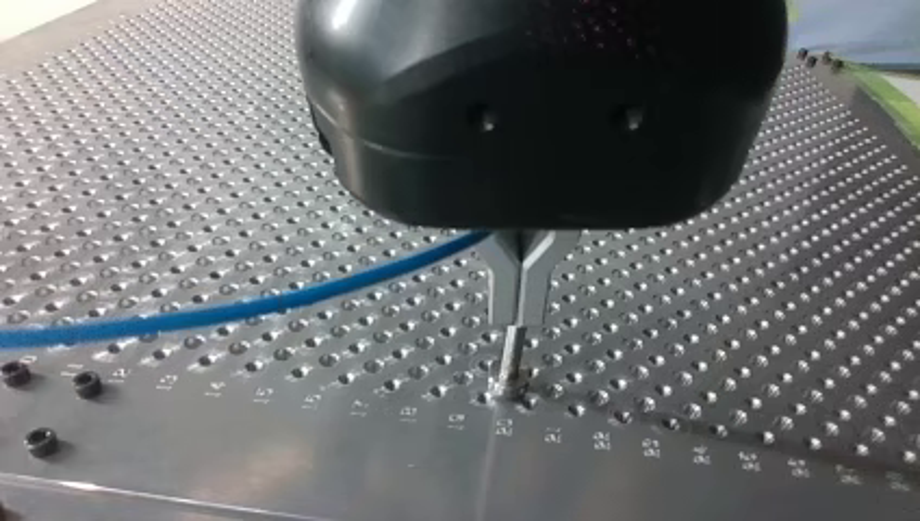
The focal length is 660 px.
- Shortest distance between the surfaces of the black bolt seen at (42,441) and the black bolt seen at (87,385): 21 mm
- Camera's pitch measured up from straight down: 56°
